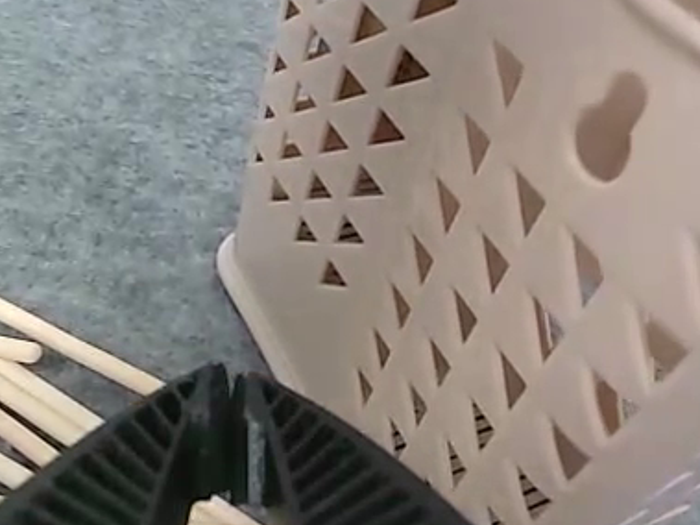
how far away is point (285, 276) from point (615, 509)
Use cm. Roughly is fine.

The distance is about 11 centimeters.

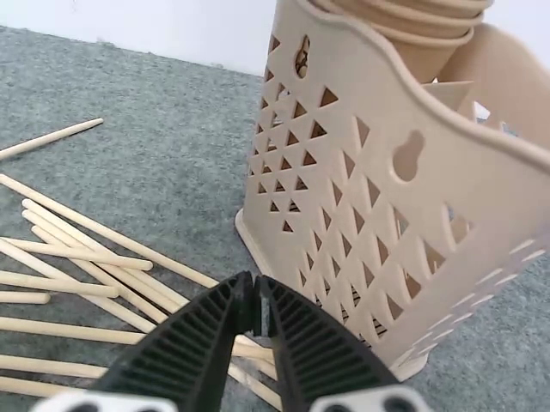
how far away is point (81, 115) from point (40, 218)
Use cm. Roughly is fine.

The distance is about 11 centimeters.

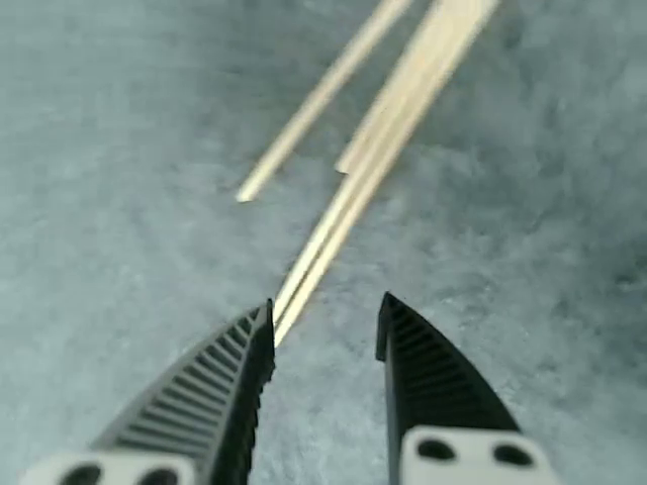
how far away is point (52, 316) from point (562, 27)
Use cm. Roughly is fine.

The distance is about 35 centimeters.

